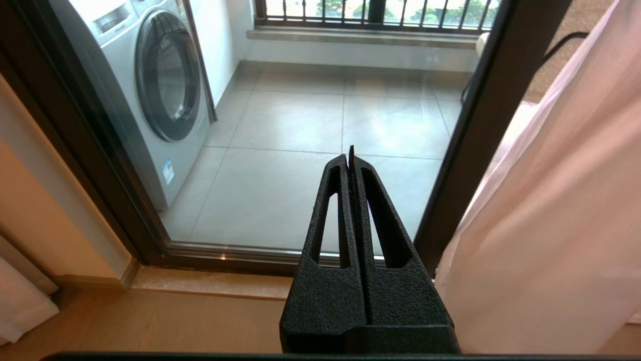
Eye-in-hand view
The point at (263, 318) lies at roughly 1.106 metres from the camera.
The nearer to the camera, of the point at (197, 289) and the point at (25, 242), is the point at (25, 242).
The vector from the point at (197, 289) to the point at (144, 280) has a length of 0.201 metres.
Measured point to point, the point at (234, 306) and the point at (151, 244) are 0.350 metres apart.
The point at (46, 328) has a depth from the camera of 1.068 metres.
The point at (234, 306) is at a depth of 1.131 metres.
